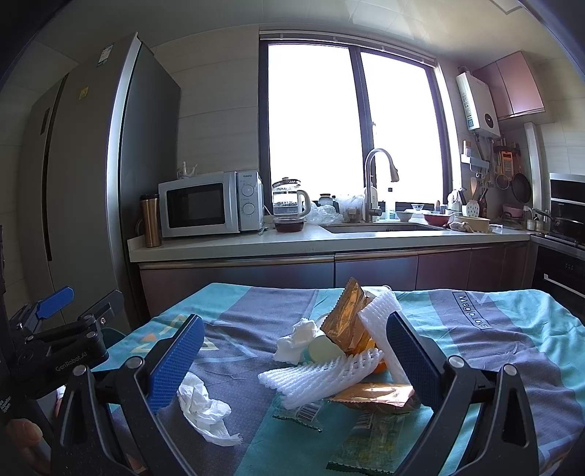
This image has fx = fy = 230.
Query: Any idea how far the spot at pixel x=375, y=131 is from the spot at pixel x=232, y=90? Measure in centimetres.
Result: About 99.1 cm.
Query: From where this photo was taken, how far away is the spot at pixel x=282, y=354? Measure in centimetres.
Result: About 23.8 cm.
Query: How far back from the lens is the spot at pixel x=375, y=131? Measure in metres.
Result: About 1.327 m.
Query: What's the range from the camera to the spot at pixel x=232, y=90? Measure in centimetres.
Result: About 107.7 cm.
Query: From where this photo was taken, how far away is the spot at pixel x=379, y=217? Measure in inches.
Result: About 49.2 in.
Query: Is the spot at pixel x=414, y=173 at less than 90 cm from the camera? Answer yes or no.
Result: No.
